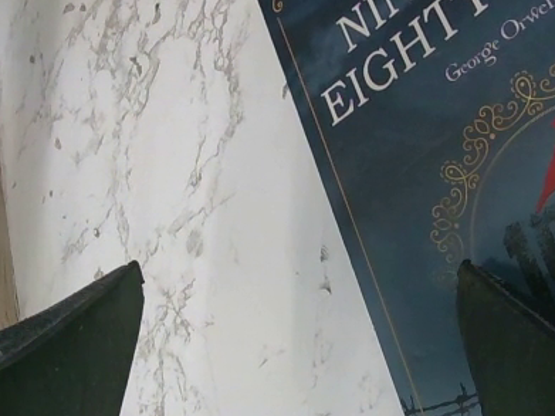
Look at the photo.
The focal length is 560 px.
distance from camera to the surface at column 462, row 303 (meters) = 0.144
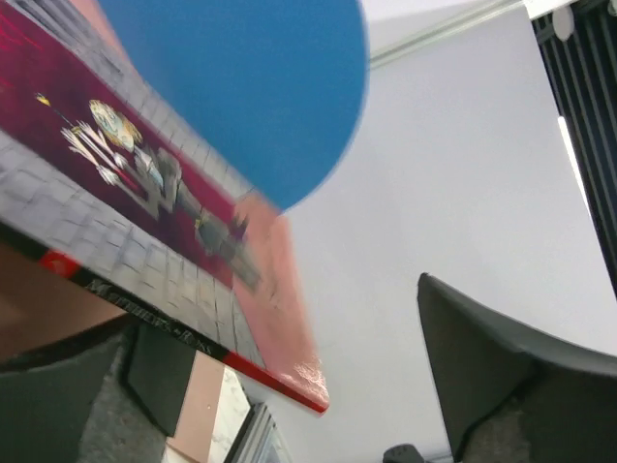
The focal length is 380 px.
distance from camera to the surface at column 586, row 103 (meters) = 2.280
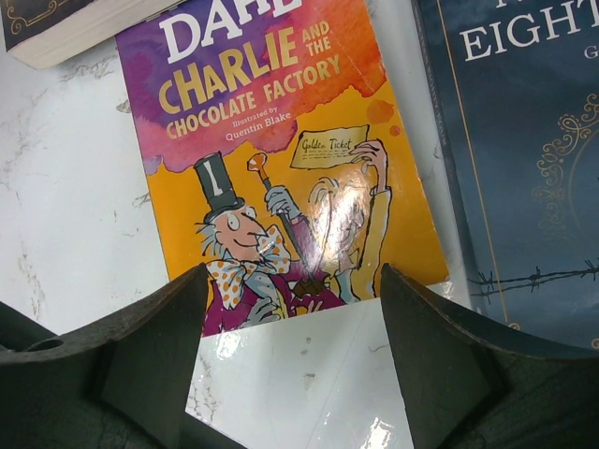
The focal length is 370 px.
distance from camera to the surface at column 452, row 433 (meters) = 0.082
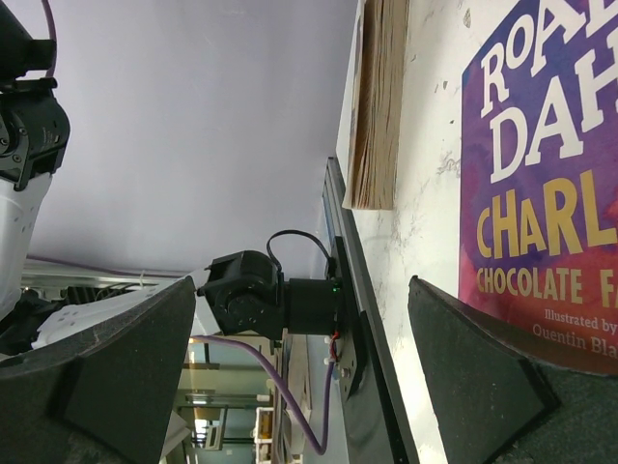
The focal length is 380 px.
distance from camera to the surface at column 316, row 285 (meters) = 0.425
